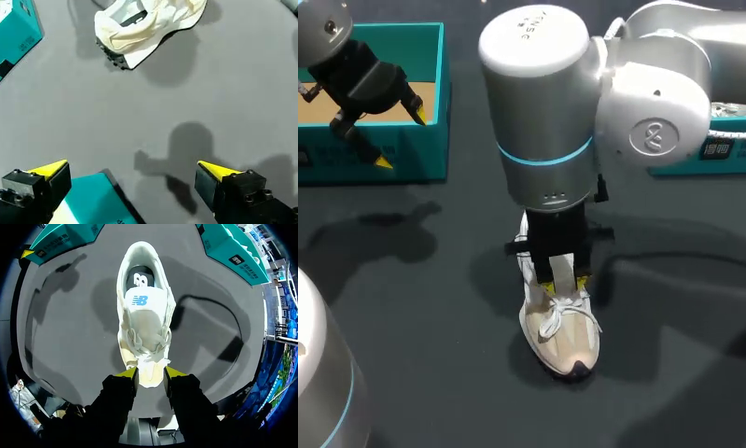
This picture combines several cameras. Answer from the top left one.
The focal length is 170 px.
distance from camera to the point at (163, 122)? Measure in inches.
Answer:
Somewhere near 11.7 inches.
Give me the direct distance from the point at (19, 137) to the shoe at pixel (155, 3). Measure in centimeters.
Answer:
Estimated: 41.6 centimeters.
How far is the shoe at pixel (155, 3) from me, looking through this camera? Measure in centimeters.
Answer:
Somewhere near 24.7 centimeters.
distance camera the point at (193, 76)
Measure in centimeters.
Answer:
I'd estimate 30.8 centimeters.
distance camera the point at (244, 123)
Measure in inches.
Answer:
It's roughly 10.9 inches from the lens.
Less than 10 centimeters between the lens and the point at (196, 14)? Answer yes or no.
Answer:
no
